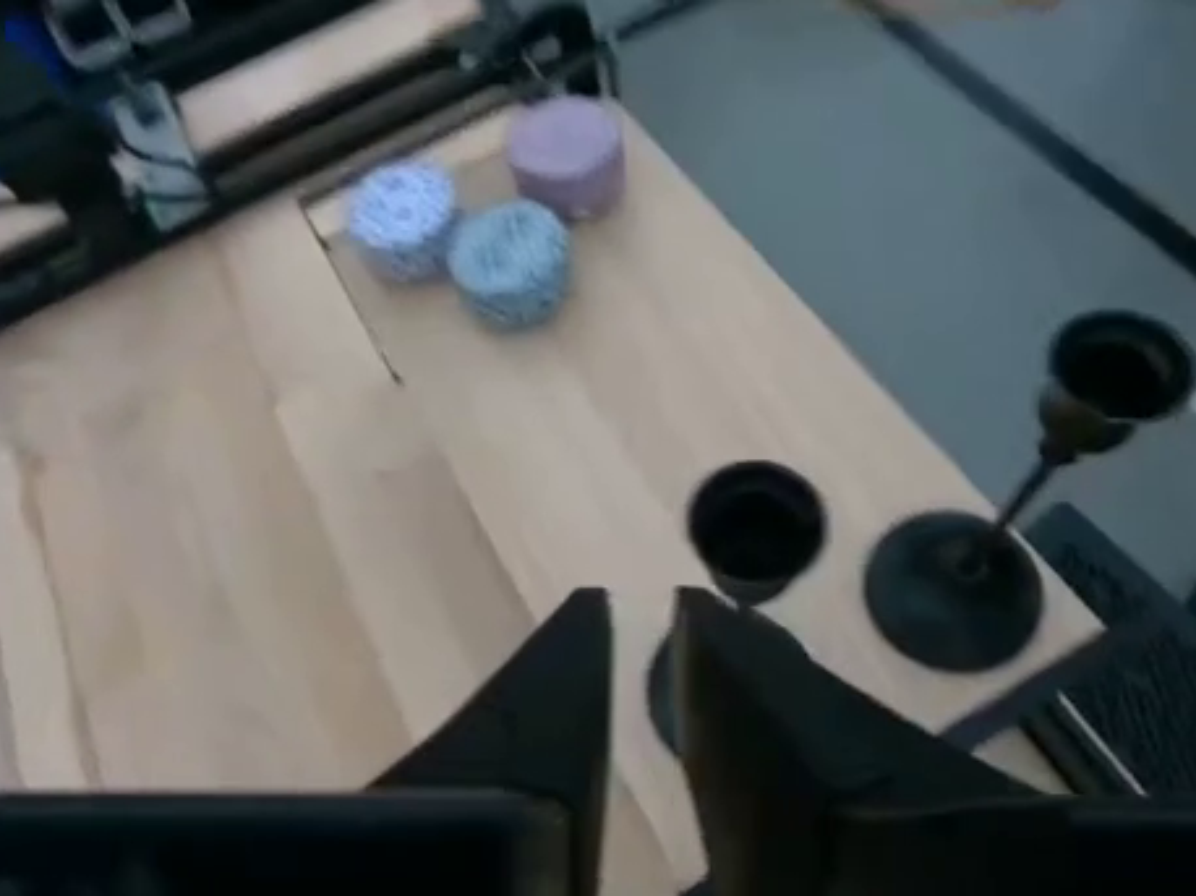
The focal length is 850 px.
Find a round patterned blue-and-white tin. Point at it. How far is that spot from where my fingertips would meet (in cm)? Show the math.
Where the fingertips would meet: pixel (635, 617), depth: about 10.9 cm
Round patterned blue-and-white tin: pixel (510, 252), depth: about 41.8 cm
Ahead = object depth - fingertip depth = 41.8 - 10.9 = 30.9 cm
Right of the fingertips: about -3.2 cm
Down from the fingertips: about -12.8 cm
Straight-line distance = sqrt(ahead^2 + right^2 + down^2) = sqrt(30.9^2 + (-3.2)^2 + (-12.8)^2) = 33.6 cm
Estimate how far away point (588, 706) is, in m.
0.073
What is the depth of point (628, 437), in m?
0.406
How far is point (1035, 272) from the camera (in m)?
1.584
